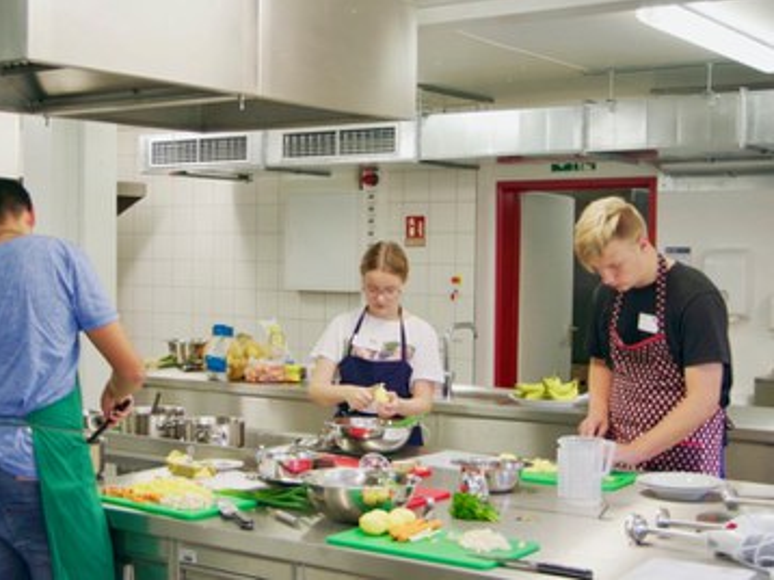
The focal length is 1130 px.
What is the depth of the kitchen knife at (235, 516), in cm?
278.4
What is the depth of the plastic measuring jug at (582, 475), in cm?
293.4
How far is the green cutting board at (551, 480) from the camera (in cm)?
322.3
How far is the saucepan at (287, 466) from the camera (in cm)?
306.1
